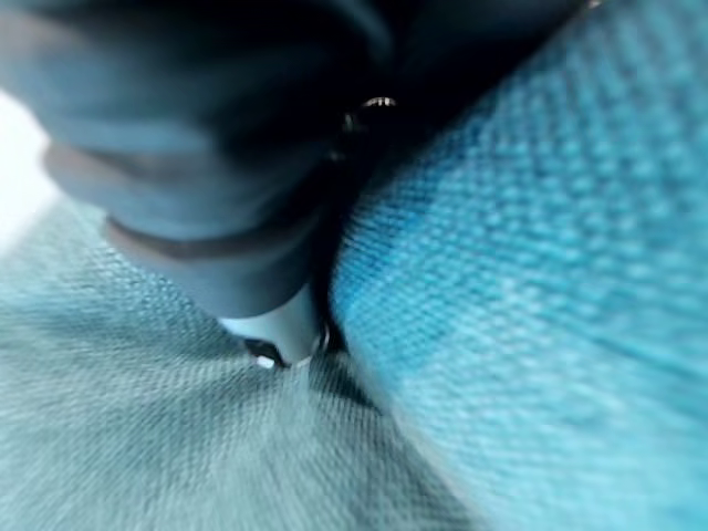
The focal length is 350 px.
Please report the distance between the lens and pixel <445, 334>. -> about 64 mm
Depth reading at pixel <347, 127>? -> about 75 mm
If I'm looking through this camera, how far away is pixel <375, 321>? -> about 74 mm
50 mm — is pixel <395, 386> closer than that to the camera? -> no
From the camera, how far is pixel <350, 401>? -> about 89 mm
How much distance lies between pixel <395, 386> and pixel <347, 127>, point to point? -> about 57 mm
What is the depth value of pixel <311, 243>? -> about 79 mm
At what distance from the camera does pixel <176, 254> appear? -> about 78 mm
